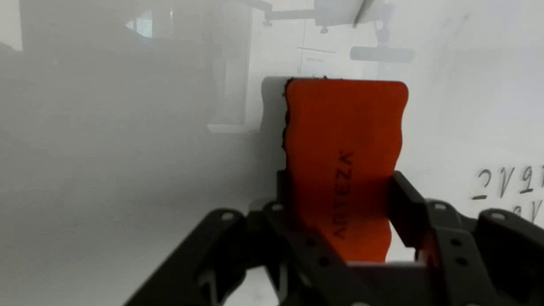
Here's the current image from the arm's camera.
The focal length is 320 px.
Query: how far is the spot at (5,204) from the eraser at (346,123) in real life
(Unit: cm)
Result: The distance is about 14.0 centimetres.
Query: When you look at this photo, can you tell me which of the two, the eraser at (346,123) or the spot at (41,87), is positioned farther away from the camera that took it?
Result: Farther: the eraser at (346,123)
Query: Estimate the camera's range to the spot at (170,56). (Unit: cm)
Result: Looks like 13.6 centimetres.
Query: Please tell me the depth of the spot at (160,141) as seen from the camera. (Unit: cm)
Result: It's about 14.2 centimetres away.
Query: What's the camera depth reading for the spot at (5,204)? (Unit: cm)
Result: 12.4 centimetres, roughly.
